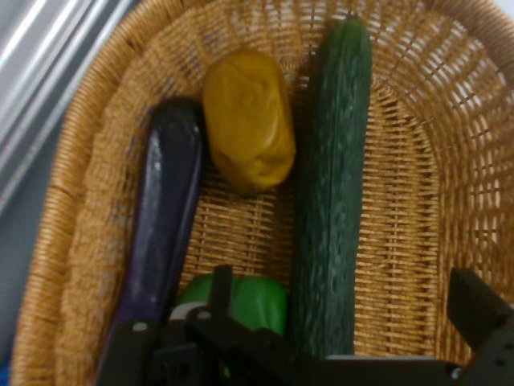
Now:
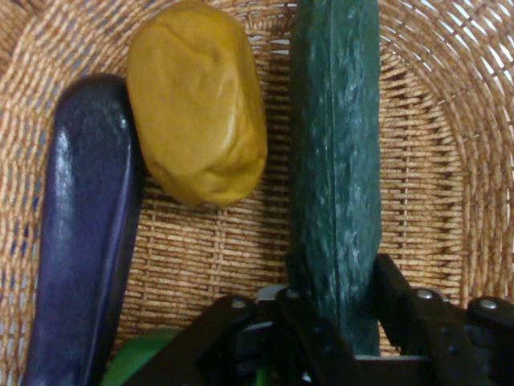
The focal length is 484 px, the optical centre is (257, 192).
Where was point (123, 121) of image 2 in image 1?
[196, 127]
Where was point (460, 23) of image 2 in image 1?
[436, 67]
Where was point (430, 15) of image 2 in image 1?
[415, 61]
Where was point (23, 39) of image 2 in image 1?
[130, 70]
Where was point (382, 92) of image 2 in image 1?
[379, 115]
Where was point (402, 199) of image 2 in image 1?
[394, 192]
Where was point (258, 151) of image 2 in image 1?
[290, 149]
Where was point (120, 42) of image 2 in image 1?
[190, 76]
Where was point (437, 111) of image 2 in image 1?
[420, 129]
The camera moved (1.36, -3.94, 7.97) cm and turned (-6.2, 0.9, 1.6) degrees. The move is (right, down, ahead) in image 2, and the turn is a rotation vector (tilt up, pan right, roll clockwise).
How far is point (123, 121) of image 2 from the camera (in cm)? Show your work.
In image 1: (196, 127)
Lens distortion: small
Corrected for the turn = (196, 127) rotated by (6.2, -0.9, -1.6) degrees = (184, 74)
Disparity in x = 184 - 123 = 61 px
Pixels from centre = 184 - 257 = -73 px
Depth = (focal length · move right - pixels from centre · move ahead) / disparity = (484 · 1.36 - (-73) · 7.97) / 61 = (658.24 - (-581.81)) / 61 = 1240.05 / 61 = 20.3 cm
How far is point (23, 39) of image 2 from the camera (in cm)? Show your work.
In image 1: (130, 70)
Lens distortion: small
Corrected for the turn = (130, 70) rotated by (6.2, -0.9, -1.6) degrees = (113, 16)
Disparity in x = 113 - 23 = 90 px
Pixels from centre = 113 - 257 = -144 px
Depth = (focal length · move right - pixels from centre · move ahead) / disparity = (484 · 1.36 - (-144) · 7.97) / 90 = (658.24 - (-1147.68)) / 90 = 1805.92 / 90 = 20.1 cm
